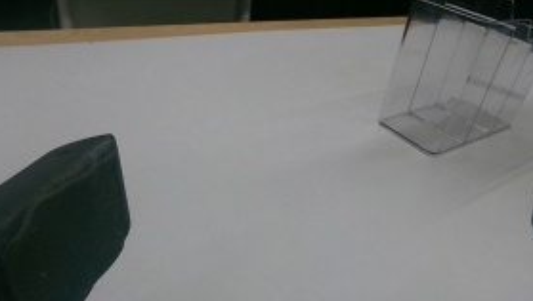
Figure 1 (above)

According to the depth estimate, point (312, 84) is thirty-nine centimetres from the camera.
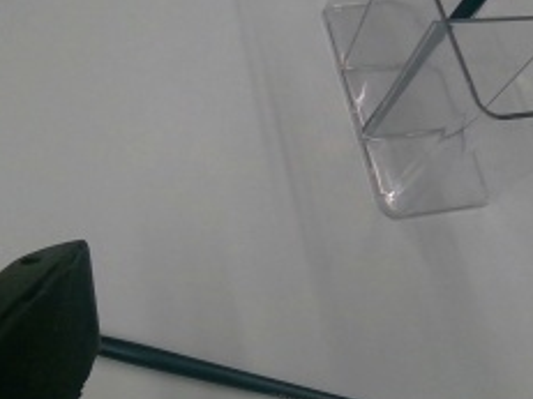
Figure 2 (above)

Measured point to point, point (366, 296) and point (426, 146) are seven centimetres apart.
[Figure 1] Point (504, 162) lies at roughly thirty-one centimetres from the camera.
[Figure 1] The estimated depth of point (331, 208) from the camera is twenty-four centimetres.
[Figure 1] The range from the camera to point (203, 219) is twenty-two centimetres.
